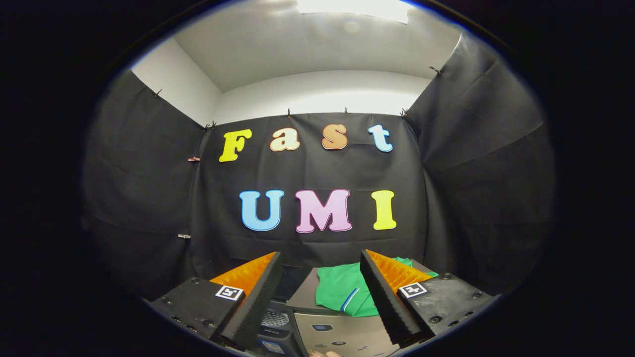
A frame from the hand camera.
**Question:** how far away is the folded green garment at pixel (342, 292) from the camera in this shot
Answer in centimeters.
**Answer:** 32.4

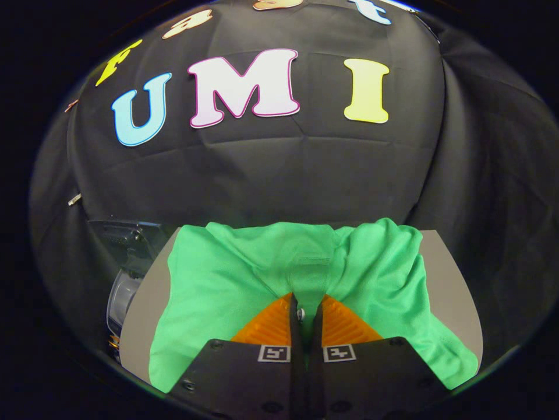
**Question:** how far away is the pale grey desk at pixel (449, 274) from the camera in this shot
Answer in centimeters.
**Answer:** 13.3

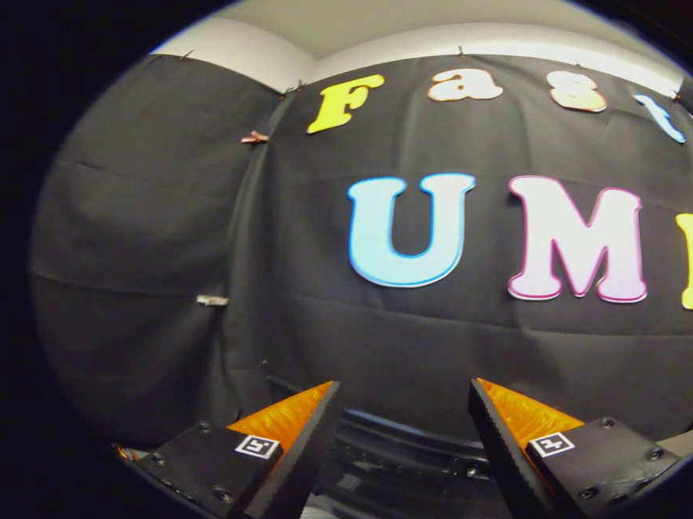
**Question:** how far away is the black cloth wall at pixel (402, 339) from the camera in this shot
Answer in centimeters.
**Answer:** 56.7

